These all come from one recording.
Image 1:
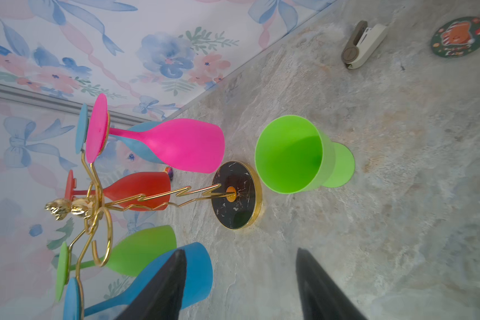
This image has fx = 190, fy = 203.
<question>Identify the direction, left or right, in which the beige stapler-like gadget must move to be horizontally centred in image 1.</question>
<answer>left</answer>
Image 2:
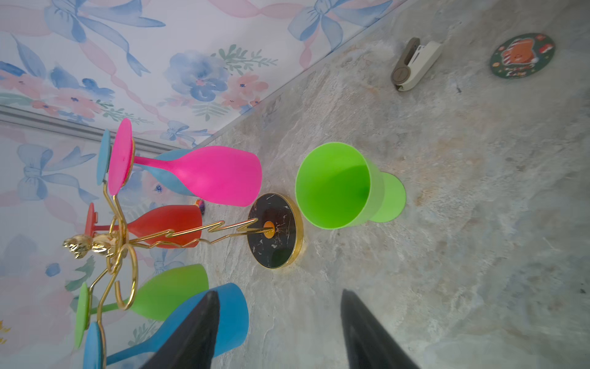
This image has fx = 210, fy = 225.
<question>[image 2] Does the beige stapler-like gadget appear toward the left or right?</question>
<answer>right</answer>
